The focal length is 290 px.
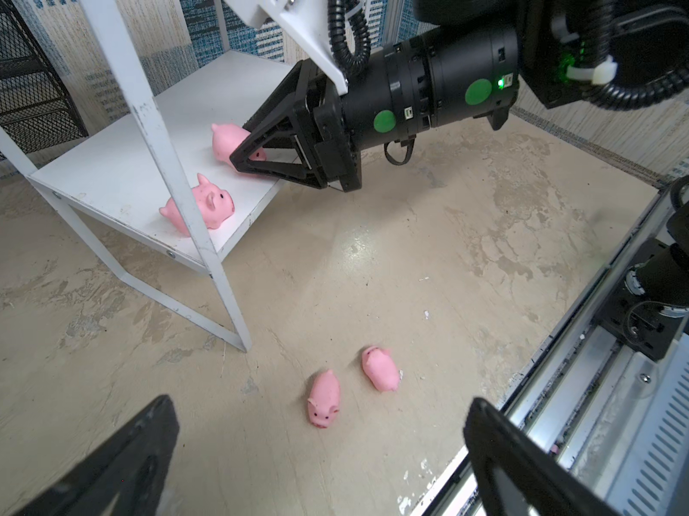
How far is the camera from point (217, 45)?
0.576m

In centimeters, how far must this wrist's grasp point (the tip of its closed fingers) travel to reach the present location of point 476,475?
5.2

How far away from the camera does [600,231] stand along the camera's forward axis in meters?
0.484

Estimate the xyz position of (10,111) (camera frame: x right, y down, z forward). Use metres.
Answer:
(-0.529, -0.217, 0.411)

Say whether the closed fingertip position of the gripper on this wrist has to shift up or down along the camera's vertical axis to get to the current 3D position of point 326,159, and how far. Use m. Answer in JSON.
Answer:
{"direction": "up", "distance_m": 0.112}

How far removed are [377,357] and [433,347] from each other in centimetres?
7.6

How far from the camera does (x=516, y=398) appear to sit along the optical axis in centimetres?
33.8

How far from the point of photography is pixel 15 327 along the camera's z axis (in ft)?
1.051

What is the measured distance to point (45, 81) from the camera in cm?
42.0

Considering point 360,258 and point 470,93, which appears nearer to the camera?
point 470,93

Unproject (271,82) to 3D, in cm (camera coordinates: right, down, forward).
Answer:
(-9.1, -20.4, 34.7)

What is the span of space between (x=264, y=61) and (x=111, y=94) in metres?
0.353

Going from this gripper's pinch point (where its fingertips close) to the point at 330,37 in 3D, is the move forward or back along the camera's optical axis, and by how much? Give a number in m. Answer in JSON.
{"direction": "forward", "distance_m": 0.068}

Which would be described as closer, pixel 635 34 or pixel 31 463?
pixel 635 34

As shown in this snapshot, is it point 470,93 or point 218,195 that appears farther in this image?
point 218,195

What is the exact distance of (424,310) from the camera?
38.0 centimetres

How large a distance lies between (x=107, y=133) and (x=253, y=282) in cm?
21.8

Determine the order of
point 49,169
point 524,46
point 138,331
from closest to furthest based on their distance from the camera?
point 524,46 → point 49,169 → point 138,331

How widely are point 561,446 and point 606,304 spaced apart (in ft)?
0.637

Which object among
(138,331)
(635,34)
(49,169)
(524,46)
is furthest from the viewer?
(138,331)

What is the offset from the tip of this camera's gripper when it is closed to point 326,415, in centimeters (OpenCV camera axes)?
(-1.1, 9.4, 18.8)

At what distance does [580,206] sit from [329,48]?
1.739 feet

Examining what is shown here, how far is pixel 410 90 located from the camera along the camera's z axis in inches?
7.22

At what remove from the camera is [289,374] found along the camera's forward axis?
0.322m

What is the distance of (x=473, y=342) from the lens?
363mm

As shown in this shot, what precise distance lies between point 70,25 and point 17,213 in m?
0.290

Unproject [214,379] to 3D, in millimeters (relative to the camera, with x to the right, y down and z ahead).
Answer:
(-143, 124, 311)
